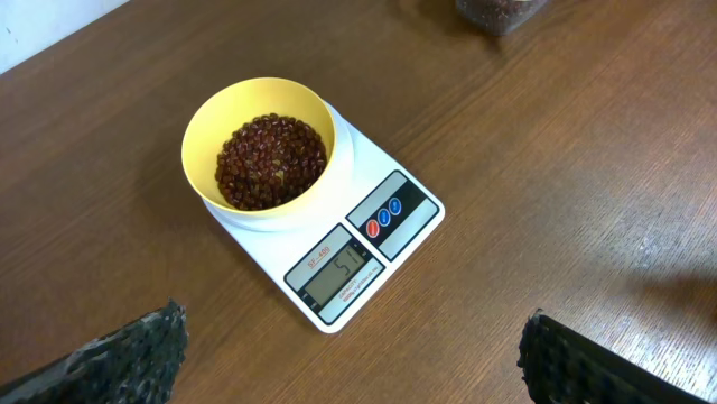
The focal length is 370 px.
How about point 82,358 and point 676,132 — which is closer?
point 82,358

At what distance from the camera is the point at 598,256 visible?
1.067 feet

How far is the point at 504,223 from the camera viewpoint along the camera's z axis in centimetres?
33.8

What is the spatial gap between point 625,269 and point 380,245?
22.0 centimetres

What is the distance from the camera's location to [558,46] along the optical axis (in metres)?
0.423

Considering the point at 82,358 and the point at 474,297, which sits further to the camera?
the point at 474,297

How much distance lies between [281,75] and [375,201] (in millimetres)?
197

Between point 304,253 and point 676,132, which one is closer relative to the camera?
point 304,253

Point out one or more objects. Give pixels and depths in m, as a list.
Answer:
- bowl (263, 95): 0.316 m

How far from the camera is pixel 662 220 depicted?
0.337 metres

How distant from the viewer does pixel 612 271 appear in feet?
1.050

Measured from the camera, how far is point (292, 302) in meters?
0.314

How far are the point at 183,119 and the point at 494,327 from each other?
0.371 meters

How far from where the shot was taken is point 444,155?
0.368 m

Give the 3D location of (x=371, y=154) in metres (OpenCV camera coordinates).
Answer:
(0.011, -0.046, 0.343)

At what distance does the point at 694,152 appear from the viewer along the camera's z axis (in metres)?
0.365

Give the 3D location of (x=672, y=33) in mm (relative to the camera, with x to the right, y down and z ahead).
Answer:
(372, -202, 428)

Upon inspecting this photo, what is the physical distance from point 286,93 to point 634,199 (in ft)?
1.120
